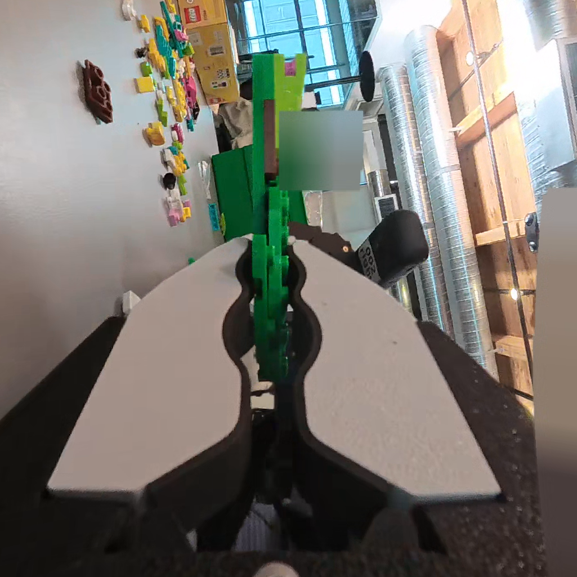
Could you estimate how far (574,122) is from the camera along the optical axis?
2.58 meters

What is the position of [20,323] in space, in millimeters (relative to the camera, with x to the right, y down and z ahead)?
(-57, 7, 94)

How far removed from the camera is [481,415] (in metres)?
0.08

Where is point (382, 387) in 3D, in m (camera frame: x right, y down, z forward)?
(0.016, 0.017, 0.081)

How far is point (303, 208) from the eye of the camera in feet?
2.22

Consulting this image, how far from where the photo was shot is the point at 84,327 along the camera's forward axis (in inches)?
4.95

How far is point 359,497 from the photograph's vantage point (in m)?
0.07

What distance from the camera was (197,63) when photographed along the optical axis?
663 mm

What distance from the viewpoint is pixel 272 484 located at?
0.29 metres

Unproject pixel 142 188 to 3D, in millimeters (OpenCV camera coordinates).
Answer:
(-73, -50, 222)

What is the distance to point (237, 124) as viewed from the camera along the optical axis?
2.18 m

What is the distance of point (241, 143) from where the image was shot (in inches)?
85.65
